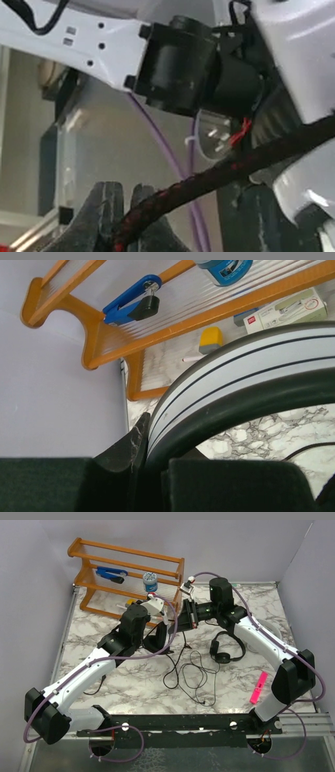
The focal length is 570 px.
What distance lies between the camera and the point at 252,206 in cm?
56.8

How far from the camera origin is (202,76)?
52.9 cm

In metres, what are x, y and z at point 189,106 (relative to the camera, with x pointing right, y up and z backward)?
(0.020, 0.018, -0.533)

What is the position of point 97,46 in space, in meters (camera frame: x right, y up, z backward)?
(-0.064, 0.071, -0.507)

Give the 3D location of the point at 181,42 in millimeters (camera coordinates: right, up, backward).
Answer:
(12, 75, -512)

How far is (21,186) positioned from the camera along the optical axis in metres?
2.525

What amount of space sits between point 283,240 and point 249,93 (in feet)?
0.489

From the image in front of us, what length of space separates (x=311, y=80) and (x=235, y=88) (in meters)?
0.457

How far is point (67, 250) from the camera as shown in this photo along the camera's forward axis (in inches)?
3.74

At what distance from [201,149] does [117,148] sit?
225mm

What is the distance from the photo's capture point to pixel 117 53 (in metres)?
0.510

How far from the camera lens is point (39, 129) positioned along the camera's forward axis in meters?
2.859

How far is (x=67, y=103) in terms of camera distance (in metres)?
1.059

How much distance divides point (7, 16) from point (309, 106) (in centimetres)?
40.4

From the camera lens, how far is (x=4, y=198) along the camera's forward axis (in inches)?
89.17

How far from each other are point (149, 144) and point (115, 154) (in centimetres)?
10.3

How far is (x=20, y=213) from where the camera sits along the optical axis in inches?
88.94

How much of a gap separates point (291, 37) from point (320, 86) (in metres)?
0.014
